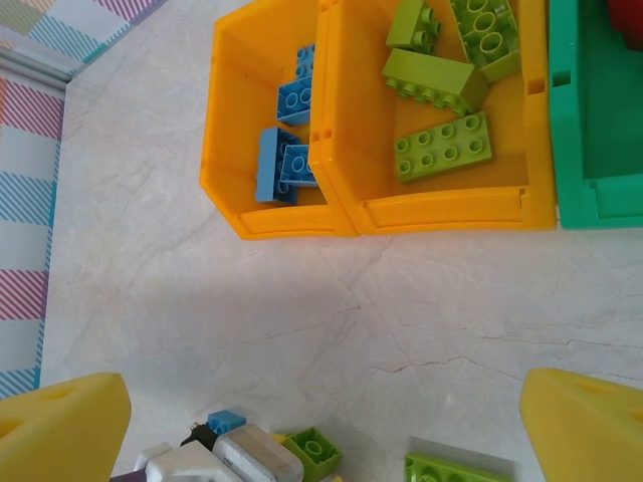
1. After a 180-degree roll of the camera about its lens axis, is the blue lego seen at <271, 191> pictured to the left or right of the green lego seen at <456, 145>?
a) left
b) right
b
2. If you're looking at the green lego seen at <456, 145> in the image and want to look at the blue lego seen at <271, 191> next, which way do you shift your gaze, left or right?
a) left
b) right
a
